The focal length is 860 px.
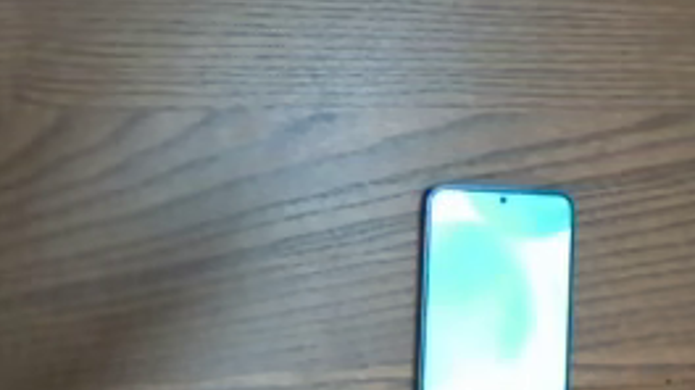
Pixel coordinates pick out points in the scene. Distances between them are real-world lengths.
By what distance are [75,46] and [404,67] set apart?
0.490 ft

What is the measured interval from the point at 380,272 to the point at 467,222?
0.047 m

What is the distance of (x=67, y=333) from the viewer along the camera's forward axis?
373 mm

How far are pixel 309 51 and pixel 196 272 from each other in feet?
0.371

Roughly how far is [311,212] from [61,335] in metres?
0.121

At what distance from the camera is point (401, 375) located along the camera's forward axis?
1.329ft

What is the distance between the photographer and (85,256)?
1.228ft

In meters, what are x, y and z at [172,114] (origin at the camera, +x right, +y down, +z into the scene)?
(-0.078, -0.036, 0.383)

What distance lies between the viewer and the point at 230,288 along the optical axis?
38.8 centimetres

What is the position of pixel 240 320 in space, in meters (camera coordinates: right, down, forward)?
(-0.048, 0.056, 0.389)

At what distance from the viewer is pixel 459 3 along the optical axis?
0.412 meters

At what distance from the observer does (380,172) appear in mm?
403

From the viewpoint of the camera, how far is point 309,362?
396 millimetres

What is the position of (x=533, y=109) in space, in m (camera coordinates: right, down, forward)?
(0.092, -0.043, 0.420)

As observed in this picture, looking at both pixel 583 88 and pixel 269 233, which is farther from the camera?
pixel 583 88

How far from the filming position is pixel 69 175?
373 millimetres

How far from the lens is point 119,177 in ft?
1.239

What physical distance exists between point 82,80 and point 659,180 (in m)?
0.285

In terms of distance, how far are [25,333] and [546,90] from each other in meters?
0.265
